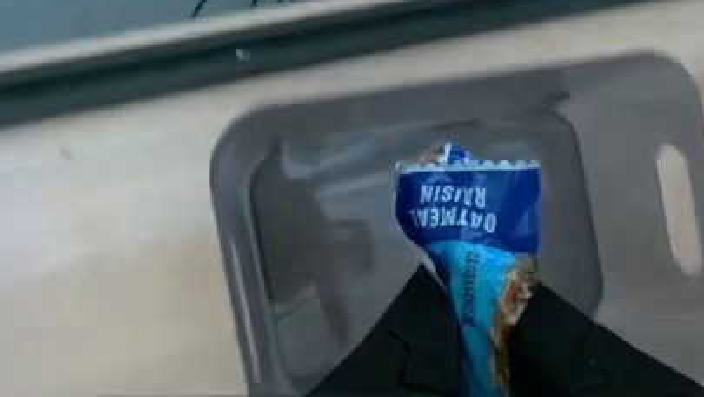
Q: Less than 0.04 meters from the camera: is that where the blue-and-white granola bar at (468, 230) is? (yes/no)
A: No
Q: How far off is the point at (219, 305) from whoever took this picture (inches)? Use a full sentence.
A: In this image, the depth of the point at (219, 305) is roughly 10.4 inches.
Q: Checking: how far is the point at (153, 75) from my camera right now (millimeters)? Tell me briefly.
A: The point at (153, 75) is at a depth of 245 millimeters.
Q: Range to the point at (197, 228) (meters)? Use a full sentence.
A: From where the picture was taken, the point at (197, 228) is about 0.263 meters away.
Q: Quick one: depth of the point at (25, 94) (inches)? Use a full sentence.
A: The estimated depth of the point at (25, 94) from the camera is 9.4 inches.
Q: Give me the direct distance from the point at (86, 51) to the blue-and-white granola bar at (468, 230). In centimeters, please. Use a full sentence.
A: The vector from the point at (86, 51) to the blue-and-white granola bar at (468, 230) has a length of 21.2 centimeters.
